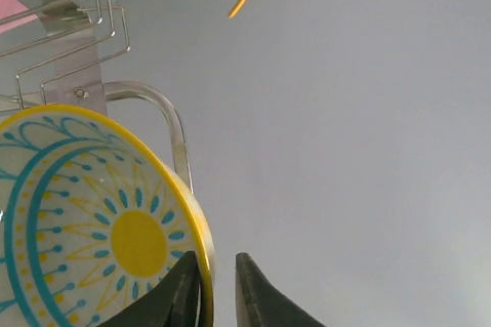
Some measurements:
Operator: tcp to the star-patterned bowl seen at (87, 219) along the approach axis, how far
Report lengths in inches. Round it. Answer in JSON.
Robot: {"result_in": 1}
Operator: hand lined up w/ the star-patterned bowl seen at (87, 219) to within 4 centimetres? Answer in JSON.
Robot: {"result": false}
